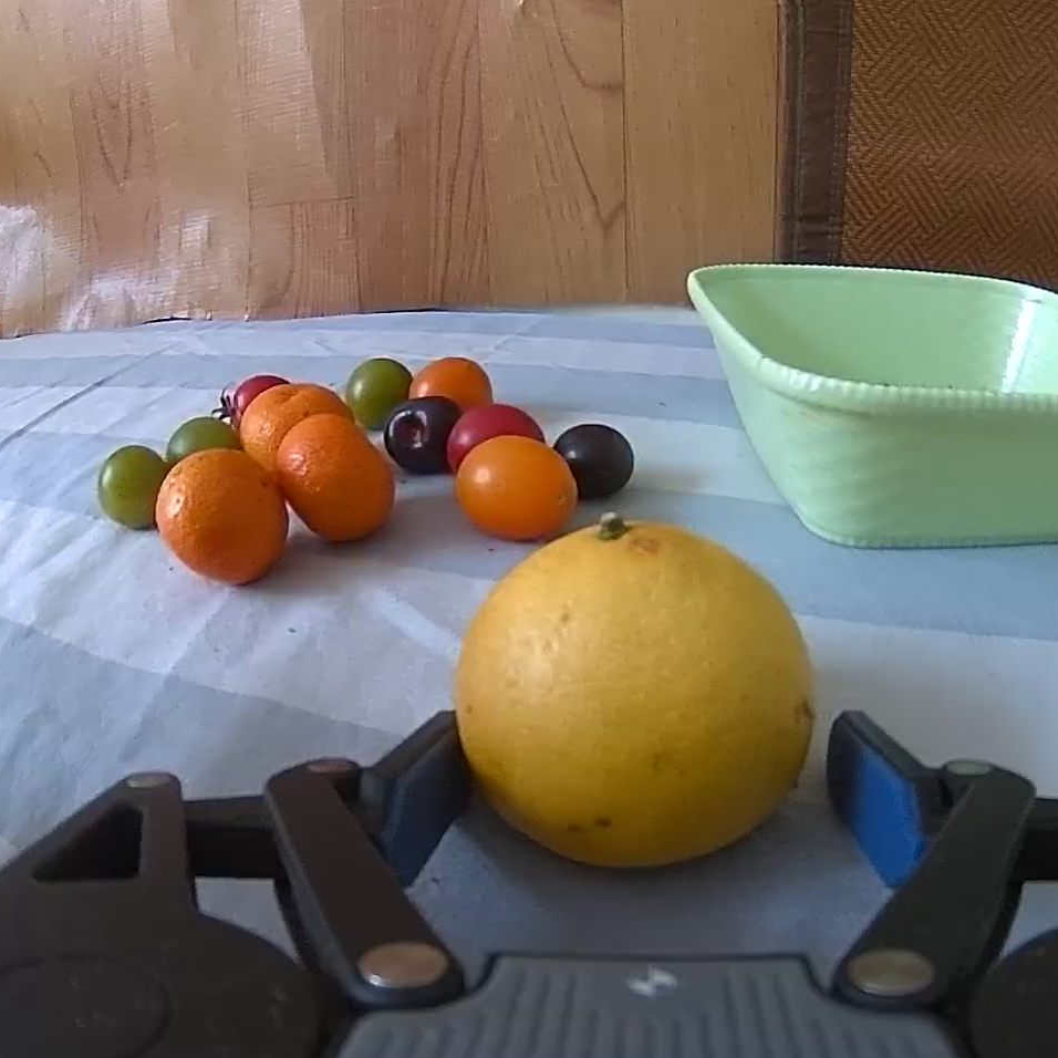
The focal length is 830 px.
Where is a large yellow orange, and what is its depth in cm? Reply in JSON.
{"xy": [631, 674], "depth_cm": 10.7}
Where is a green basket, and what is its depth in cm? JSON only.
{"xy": [914, 410], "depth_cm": 19.7}
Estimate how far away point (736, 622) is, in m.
0.11
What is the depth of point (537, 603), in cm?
11.4
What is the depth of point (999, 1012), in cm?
4.9
